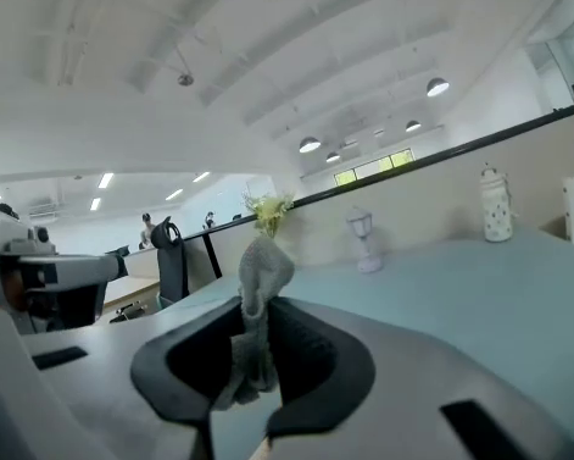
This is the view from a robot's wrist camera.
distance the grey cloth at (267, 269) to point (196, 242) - 104 centimeters
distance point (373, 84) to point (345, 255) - 540 centimeters
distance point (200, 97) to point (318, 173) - 457 centimeters
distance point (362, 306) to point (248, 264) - 37 centimeters
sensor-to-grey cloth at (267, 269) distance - 11 centimeters
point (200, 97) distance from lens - 277 centimeters
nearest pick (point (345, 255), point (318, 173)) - point (345, 255)
